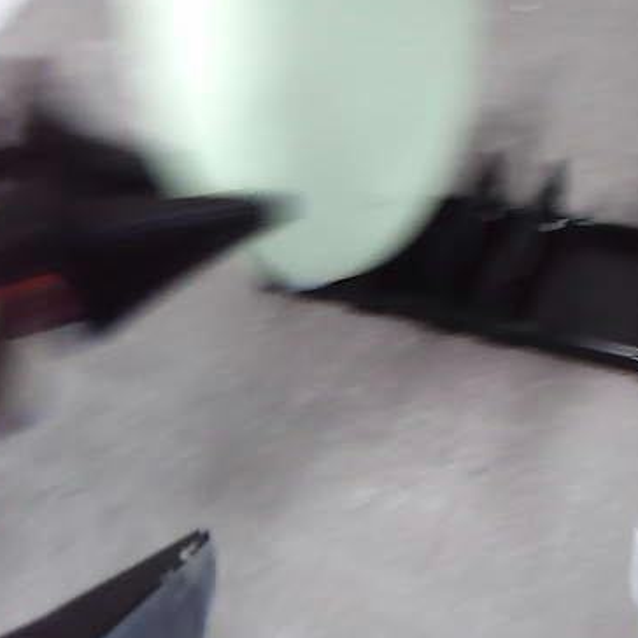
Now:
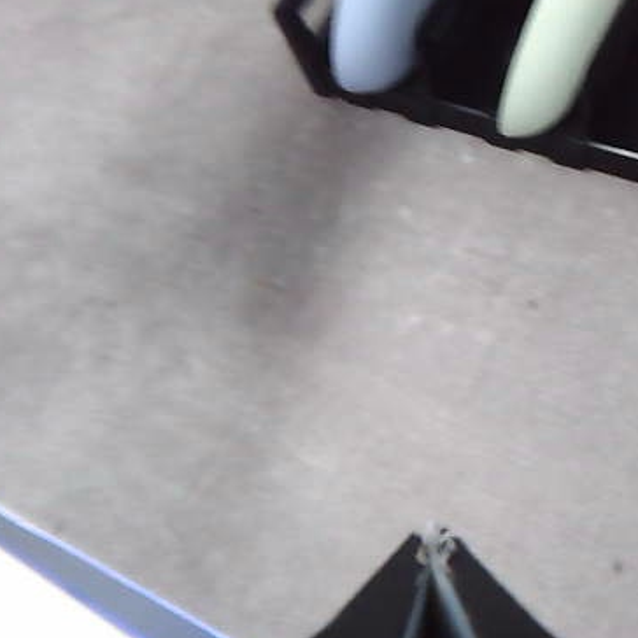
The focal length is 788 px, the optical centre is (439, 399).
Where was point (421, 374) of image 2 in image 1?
[378, 545]
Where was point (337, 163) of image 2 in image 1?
[289, 350]
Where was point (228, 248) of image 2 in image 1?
[187, 433]
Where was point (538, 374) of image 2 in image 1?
[490, 538]
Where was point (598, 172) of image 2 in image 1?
[529, 348]
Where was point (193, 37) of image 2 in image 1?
hidden
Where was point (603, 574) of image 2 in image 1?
out of view
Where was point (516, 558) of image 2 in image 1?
out of view
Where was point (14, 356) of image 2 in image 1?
out of view
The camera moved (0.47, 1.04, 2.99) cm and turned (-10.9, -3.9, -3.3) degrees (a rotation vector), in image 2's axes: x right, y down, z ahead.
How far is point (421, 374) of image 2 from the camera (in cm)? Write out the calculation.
In image 1: (378, 545)
Lens distortion: small
With the camera's turn undone = (378, 545) rotated by (10.9, 3.9, 3.3) degrees = (429, 391)
Disparity in y = 391 - 374 = 17 px
Pixels from centre = 391 - 399 = -8 px
Depth = (focal length * move down - pixels from centre * move ahead) / disparity = (788 * 1.04 - (-8) * 2.99) / 17 = (819.52 - (-23.92)) / 17 = 843.44 / 17 = 49.6 cm
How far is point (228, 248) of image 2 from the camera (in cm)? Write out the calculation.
In image 1: (187, 433)
Lens distortion: small
With the camera's turn undone = (187, 433) rotated by (10.9, 3.9, 3.3) degrees = (245, 270)
Disparity in y = 270 - 248 = 22 px
Pixels from centre = 270 - 399 = -129 px
Depth = (focal length * move down - pixels from centre * move ahead) / disparity = (788 * 1.04 - (-129) * 2.99) / 22 = (819.52 - (-385.71)) / 22 = 1205.23 / 22 = 54.8 cm
